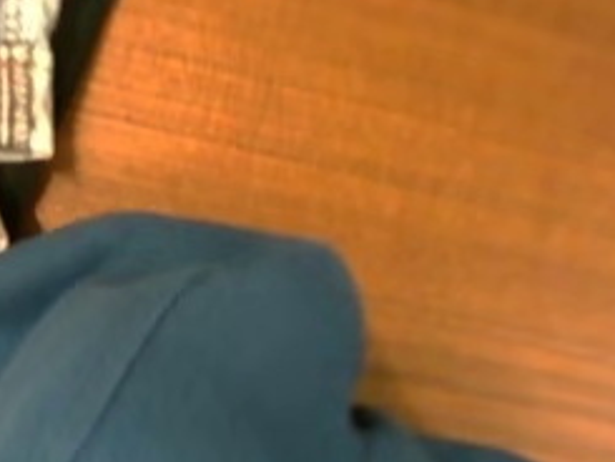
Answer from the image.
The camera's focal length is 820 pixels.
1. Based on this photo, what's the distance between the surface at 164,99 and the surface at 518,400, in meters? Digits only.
0.160
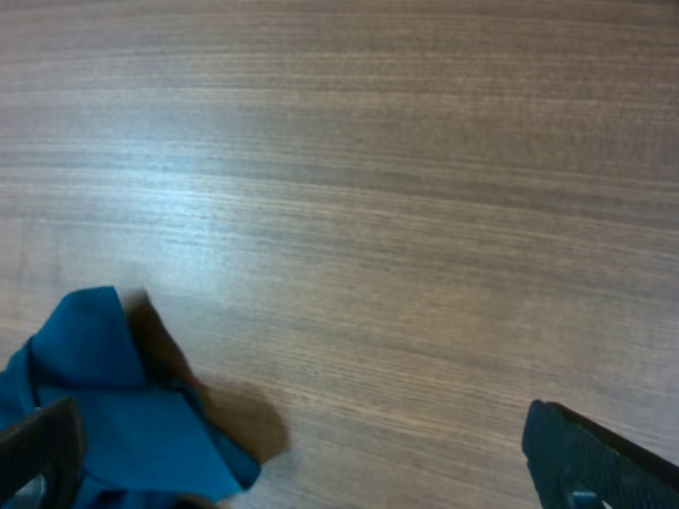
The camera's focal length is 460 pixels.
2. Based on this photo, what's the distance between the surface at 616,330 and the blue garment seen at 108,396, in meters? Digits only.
0.324
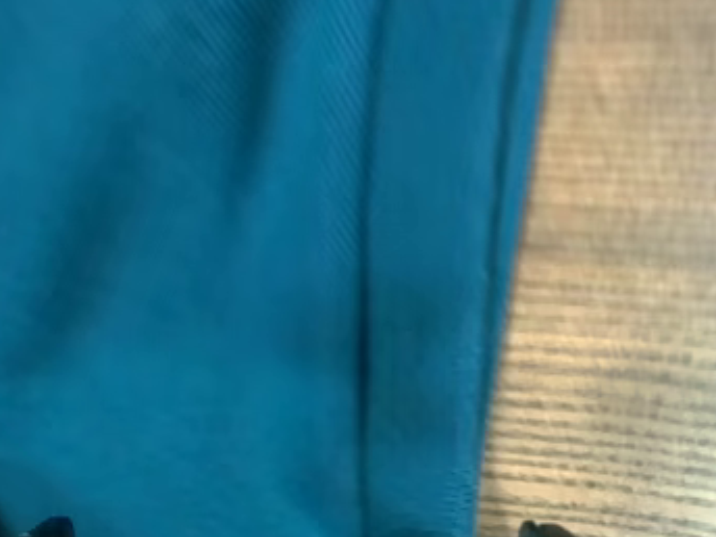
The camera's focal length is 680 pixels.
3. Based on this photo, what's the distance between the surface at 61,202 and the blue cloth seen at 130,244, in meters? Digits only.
0.016
